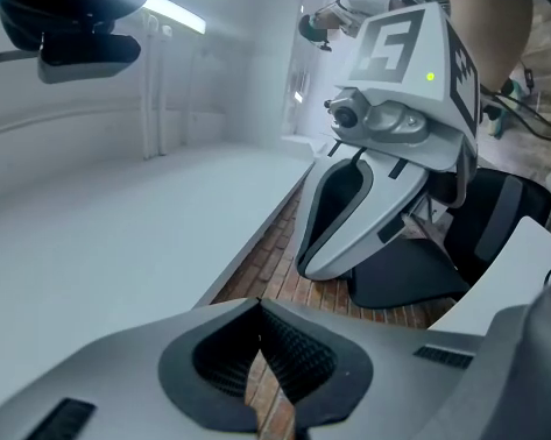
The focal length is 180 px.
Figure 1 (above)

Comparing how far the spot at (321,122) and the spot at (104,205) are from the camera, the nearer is the spot at (104,205).
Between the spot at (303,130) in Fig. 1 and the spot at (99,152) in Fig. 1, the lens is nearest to the spot at (99,152) in Fig. 1.
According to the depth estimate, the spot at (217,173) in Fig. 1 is 4.3 ft from the camera.
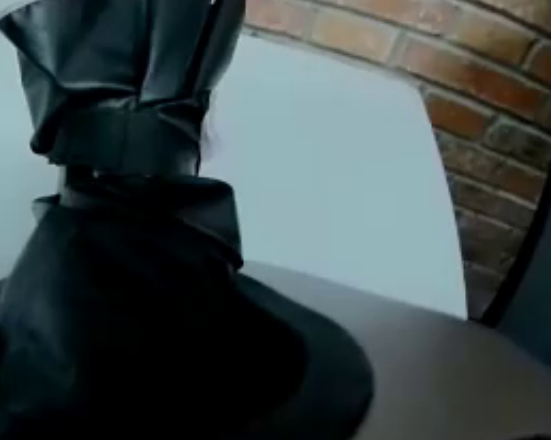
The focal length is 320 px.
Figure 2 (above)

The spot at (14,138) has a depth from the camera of 0.7 ft.
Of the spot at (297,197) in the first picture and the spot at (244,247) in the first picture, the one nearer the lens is the spot at (244,247) in the first picture.
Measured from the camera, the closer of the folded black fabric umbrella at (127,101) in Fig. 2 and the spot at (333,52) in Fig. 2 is the folded black fabric umbrella at (127,101) in Fig. 2.
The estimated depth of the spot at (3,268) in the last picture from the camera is 0.5 ft.
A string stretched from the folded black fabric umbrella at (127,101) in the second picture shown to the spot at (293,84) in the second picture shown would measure 1.1 ft.
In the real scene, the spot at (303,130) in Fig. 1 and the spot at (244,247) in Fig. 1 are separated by 15.1 ft, point to point.
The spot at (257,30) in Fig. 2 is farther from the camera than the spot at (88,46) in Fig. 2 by 1.1 ft.
